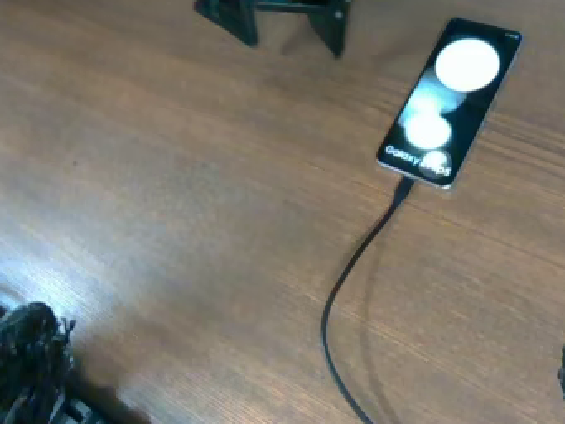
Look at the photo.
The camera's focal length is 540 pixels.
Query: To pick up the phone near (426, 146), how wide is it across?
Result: 6.7 cm
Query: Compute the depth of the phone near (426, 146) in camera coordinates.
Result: 46.3 cm
